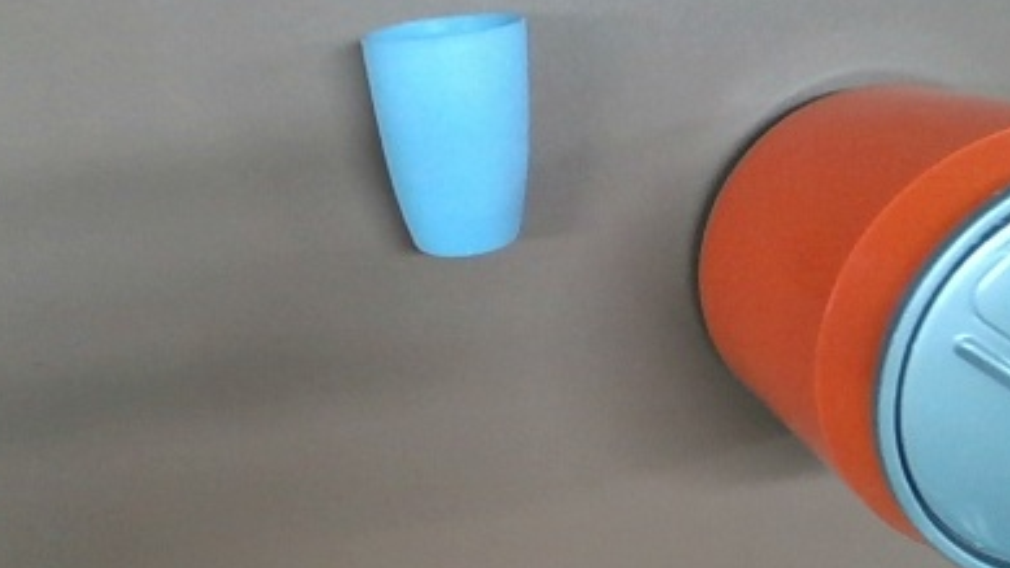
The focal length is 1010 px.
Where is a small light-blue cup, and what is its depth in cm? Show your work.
Position in the image: (450, 76)
Opposite edges: (383, 144), (528, 128)
Size in pixels = √((528 − 383)² + (144 − 128)²) = 146 px
Physical size ≈ 6.8 cm
Distance = focal length × physical size ÷ size in pixels = 1010 × 6.8 ÷ 146 = 47.0 cm
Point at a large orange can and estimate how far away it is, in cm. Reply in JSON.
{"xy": [985, 296], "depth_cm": 33.7}
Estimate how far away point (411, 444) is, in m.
0.57
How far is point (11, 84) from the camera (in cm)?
51.0
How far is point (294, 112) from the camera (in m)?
0.52
